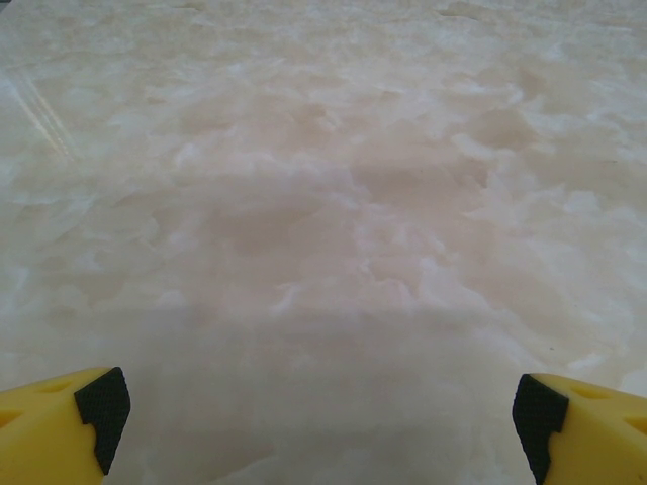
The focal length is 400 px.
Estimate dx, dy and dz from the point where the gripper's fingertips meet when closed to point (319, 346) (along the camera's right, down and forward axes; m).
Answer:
(0.000, 0.005, 0.061)

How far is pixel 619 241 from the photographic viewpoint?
18.2 centimetres

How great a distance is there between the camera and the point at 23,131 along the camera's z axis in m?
0.229

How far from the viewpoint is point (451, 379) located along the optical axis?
14.7cm

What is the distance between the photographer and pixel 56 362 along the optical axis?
0.151 metres

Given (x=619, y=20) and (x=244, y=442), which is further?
(x=619, y=20)

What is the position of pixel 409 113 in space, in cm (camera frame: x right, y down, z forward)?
(5.5, -7.9, 23.6)

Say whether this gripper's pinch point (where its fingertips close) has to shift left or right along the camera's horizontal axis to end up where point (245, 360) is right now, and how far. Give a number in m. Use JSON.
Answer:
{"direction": "left", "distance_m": 0.028}

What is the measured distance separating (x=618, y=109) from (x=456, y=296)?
177mm

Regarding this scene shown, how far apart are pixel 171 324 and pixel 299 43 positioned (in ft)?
0.720

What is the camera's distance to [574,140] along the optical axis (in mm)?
223

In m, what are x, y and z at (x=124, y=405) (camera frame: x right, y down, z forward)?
(-0.046, 0.038, 0.095)

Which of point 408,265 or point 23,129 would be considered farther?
point 23,129

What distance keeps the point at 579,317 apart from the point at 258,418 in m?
0.133

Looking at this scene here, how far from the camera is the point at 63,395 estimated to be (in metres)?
0.075

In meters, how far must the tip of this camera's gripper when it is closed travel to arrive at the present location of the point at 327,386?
0.054

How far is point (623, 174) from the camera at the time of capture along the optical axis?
0.207 meters

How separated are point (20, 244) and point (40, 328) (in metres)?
0.050

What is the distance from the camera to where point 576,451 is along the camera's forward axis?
0.073 metres

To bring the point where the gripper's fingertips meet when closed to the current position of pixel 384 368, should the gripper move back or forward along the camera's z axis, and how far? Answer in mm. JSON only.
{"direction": "forward", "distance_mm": 56}

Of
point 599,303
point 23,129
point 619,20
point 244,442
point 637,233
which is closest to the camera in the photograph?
point 244,442

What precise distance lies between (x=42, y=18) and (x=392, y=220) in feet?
1.053

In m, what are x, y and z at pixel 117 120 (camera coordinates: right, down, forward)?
(-0.118, -0.074, 0.234)

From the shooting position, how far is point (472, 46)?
0.279m

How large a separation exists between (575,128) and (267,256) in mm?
194

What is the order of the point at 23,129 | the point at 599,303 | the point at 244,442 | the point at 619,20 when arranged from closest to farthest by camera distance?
the point at 244,442 < the point at 599,303 < the point at 23,129 < the point at 619,20

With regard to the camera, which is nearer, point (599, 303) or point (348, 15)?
point (599, 303)
